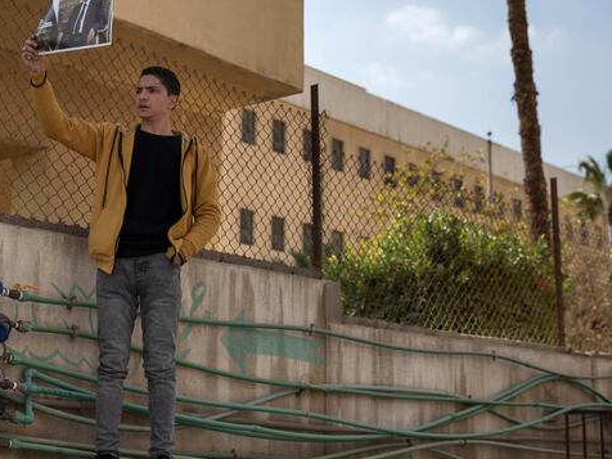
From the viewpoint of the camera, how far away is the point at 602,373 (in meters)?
8.97

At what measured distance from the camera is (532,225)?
13.2 metres

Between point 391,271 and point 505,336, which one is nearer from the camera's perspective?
point 505,336

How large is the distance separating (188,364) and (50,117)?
5.43 feet

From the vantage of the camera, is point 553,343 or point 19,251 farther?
point 553,343

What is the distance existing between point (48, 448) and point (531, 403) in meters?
4.36

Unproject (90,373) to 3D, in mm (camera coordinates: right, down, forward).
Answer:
(-1079, 722, 5161)

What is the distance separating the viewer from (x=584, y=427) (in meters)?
8.05

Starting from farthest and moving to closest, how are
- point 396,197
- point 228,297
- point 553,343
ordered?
point 396,197
point 553,343
point 228,297

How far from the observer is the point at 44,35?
14.6ft

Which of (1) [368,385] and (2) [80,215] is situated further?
(2) [80,215]

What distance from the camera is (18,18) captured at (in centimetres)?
756

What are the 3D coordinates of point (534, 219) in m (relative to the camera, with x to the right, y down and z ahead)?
(2.85, -0.13, 13.26)

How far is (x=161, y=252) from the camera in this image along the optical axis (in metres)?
4.87

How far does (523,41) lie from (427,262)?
4982 millimetres

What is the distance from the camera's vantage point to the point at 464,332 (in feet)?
28.0

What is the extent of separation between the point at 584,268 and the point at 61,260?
13573 millimetres

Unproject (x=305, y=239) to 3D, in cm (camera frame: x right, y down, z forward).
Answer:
(-1, 9, 889)

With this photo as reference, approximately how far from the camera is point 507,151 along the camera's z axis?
114 ft

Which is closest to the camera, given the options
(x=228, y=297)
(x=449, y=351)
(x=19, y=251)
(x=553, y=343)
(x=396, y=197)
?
(x=19, y=251)

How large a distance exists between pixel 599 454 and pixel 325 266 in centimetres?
394

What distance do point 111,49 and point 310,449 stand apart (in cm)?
358

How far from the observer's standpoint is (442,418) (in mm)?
7232
